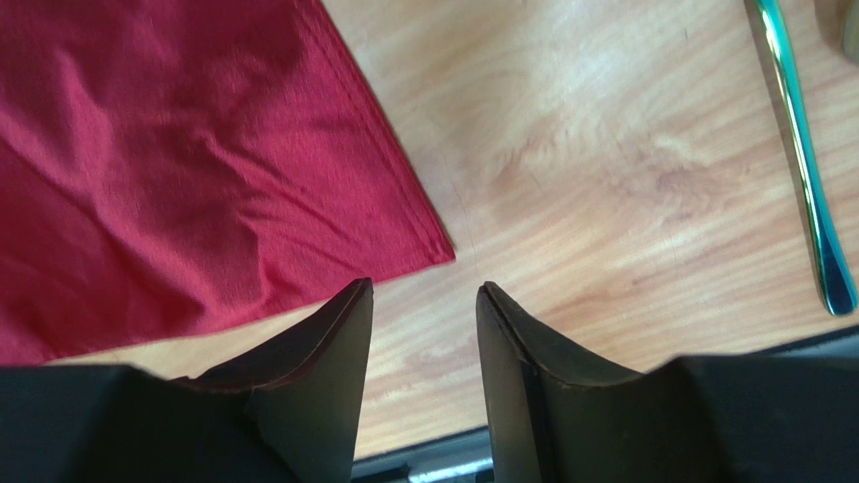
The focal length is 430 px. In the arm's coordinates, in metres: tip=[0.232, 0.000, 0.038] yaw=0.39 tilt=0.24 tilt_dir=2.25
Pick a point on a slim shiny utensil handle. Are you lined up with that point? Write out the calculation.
Slim shiny utensil handle: pixel (833, 272)
Spot straight below the gripper: (428, 238)
Gap right in the image ≈ 0.158 m
Gap up in the image ≈ -0.010 m
Image right, in the arm's axes = (cos(yaw), sin(yaw)) = (cos(0.39), sin(0.39)) = (0.925, 0.380)
Image up, in the arm's axes = (-sin(yaw), cos(yaw)) = (-0.380, 0.925)
Move = gap right · image right + gap up · image up = 0.158 · (0.925, 0.380) + (-0.010) · (-0.380, 0.925) = (0.150, 0.051) m
New position = tip + move = (0.232, 0.000) + (0.150, 0.051) = (0.382, 0.051) m
Length of the move = √(0.150² + 0.051²) = 0.158 m
Lined up (within 0.02 m)? 0.158 ≥ 0.02, so no
